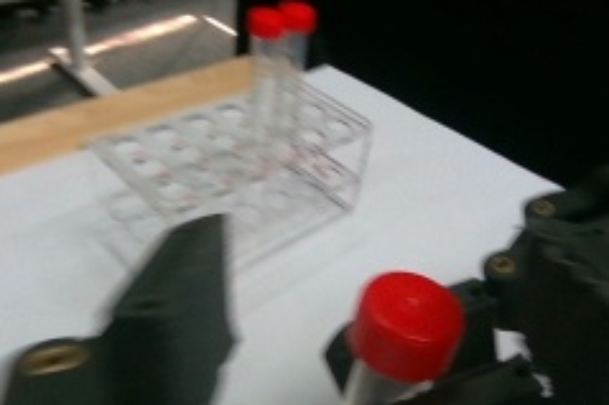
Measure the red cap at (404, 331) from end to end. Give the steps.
True size: about 2.2 cm
Endpoints: (386, 376), (428, 277)
Size in the image = sqrt((428 - 386)^2 + (376 - 277)^2) = 108 px
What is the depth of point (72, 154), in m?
0.41
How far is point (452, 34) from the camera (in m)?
1.08
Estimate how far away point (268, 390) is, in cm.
28.2
